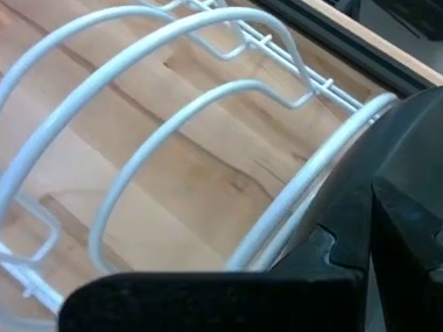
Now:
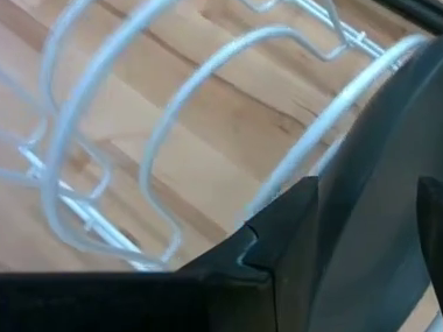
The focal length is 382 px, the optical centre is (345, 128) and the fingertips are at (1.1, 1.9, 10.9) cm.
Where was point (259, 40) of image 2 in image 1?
[226, 93]
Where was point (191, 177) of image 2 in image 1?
[142, 241]
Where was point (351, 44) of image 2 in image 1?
[318, 92]
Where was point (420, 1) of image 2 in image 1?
[386, 62]
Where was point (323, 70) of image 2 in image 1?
[287, 120]
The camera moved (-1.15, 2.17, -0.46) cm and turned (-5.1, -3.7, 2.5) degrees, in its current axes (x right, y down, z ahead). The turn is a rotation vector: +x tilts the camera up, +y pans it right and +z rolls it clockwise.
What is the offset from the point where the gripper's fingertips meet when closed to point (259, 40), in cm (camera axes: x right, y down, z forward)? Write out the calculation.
Same point in image 1: (226, 93)
Lens distortion: small
With the camera's turn undone = (226, 93) rotated by (5.1, 3.7, -2.5) degrees = (249, 64)
Parallax in y = 64 - 40 = 24 px
Pixels from centre = 64 - 128 = -64 px
Depth = (focal length · move down - pixels from centre · move ahead) / parallax = (382 · 2.17 - (-64) · (-0.46)) / 24 = (828.94 - 29.44) / 24 = 799.5 / 24 = 33.3 cm
Right of the camera = (x - centre x) · depth / focal length = (259 - 345) · 33.3 / 382 = -7.5 cm
Down from the camera = (y - centre y) · depth / focal length = (40 - 128) · 33.3 / 382 = -7.7 cm
Offset = (right, down, depth) - fingertips = (-7.5, -7.7, 33.3) - (1.1, 1.9, 10.9) = (-8.6, -9.6, 22.4) cm
Between the fingers? no
